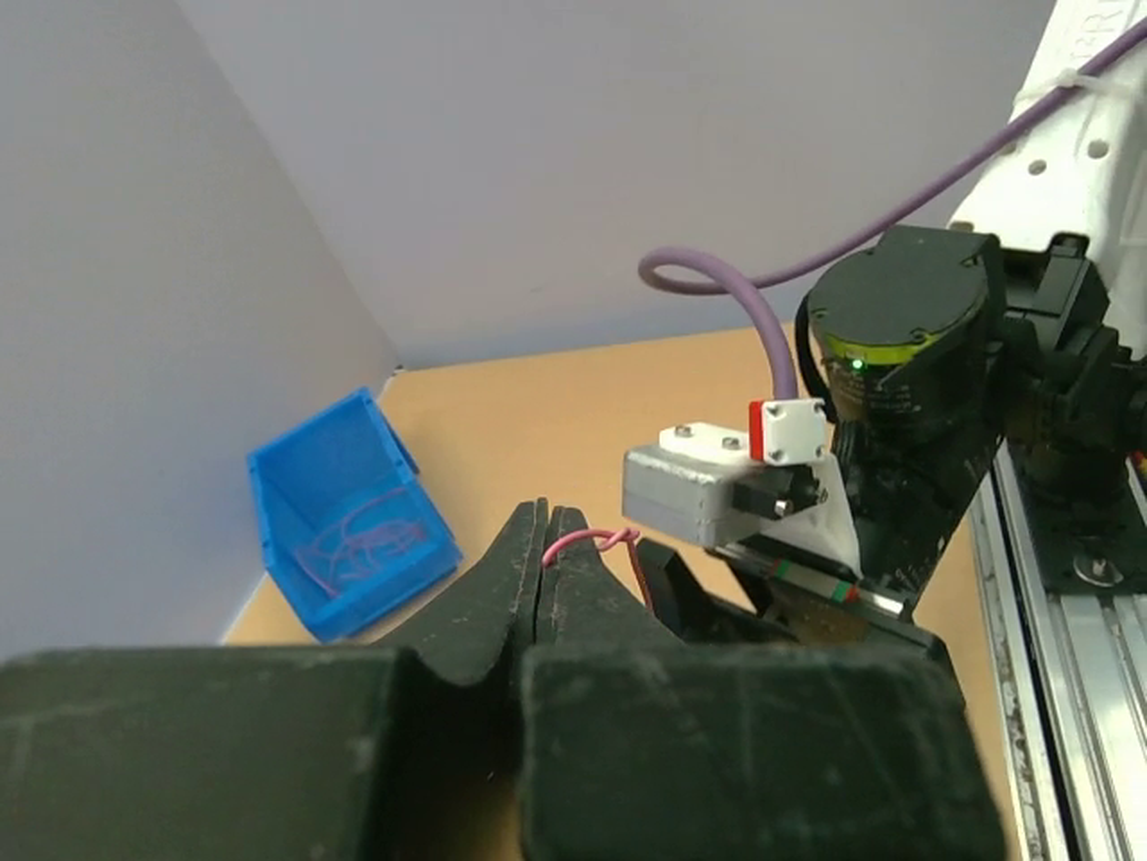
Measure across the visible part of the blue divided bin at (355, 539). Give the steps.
Actual span ≈ 15.2 cm
Opposite edges: (265, 565), (415, 477)
Span in the image = √((415 − 265)² + (565 − 477)²) = 174 px
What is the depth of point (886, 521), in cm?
26.3
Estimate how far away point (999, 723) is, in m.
0.441
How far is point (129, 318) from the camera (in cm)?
67.1
